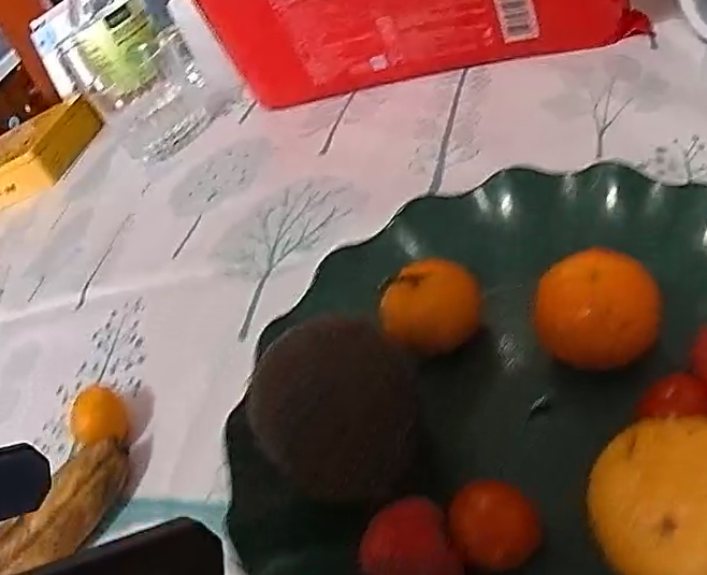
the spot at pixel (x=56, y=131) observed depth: 63.5cm
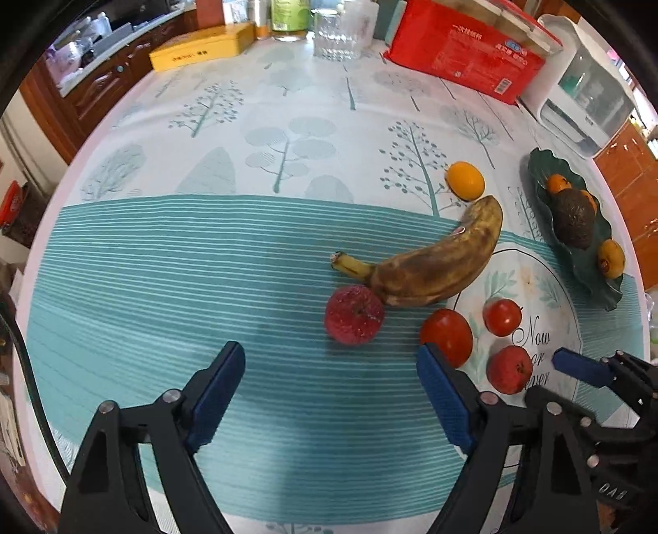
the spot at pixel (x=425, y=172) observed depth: 20.3cm
